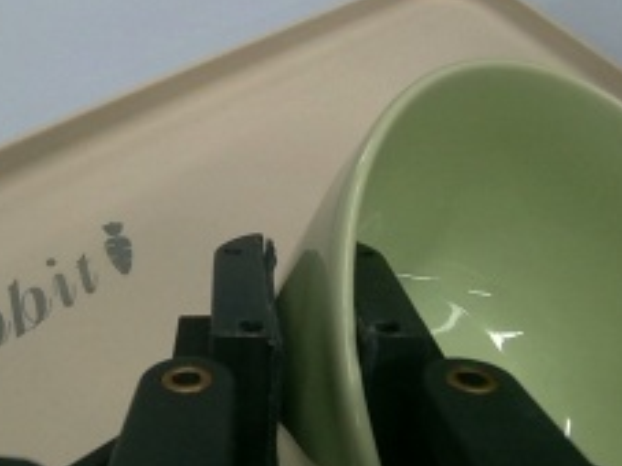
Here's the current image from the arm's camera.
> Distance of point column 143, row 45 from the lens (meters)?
~0.249 meters
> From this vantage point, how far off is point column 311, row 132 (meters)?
~0.243 meters
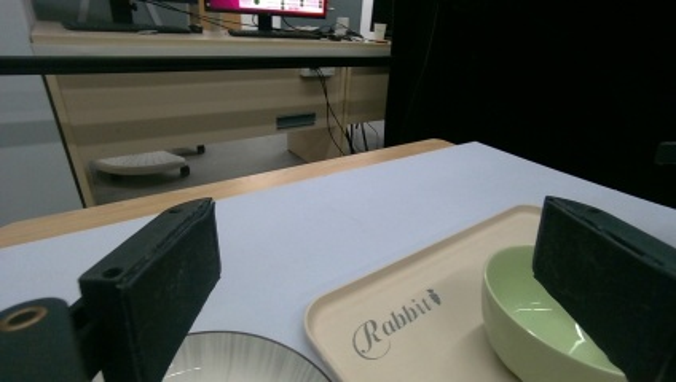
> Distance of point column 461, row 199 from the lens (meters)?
~0.502 meters
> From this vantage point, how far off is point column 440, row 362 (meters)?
~0.255 meters
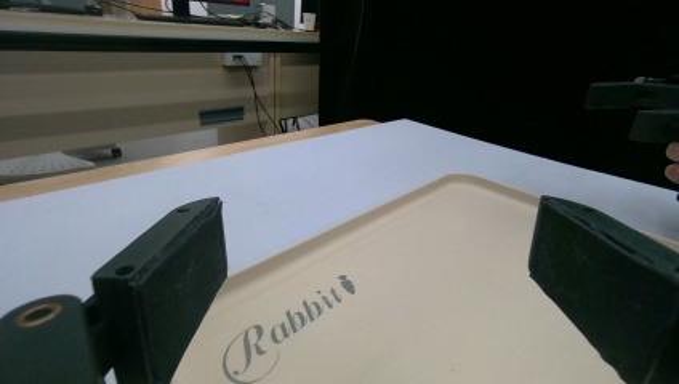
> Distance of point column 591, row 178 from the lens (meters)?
~0.477 meters
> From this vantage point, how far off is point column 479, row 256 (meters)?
~0.287 meters
